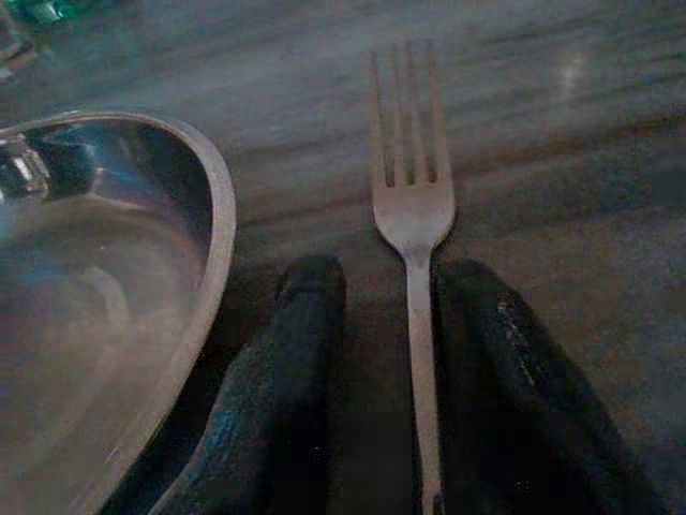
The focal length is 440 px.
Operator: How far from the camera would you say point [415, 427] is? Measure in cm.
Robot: ~8.3 cm
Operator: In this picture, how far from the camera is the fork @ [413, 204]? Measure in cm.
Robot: ~12.4 cm
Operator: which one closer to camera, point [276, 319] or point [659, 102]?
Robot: point [276, 319]
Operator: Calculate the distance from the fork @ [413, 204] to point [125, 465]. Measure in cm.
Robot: ~9.2 cm
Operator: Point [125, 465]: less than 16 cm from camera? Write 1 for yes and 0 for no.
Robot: 1
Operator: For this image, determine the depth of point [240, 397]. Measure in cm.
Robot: ~6.0 cm
